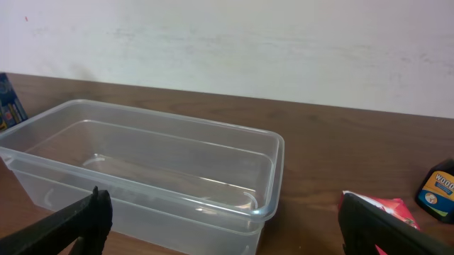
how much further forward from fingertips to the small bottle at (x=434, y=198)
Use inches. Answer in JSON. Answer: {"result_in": 6.3}
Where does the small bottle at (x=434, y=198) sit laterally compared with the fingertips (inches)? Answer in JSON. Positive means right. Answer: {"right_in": 10.6}
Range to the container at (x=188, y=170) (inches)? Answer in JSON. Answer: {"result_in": 13.7}
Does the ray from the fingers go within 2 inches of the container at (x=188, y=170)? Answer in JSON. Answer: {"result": false}
